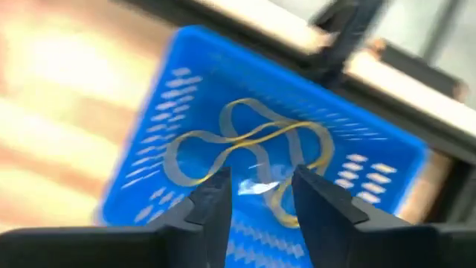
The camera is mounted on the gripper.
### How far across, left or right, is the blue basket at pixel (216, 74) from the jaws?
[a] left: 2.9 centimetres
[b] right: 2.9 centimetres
a

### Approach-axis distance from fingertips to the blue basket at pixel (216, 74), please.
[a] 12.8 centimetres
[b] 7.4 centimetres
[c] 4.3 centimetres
b

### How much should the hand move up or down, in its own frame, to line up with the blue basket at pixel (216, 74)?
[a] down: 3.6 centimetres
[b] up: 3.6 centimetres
b

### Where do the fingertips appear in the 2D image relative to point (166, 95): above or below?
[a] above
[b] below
b

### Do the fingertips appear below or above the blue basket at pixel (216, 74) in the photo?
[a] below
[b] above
a

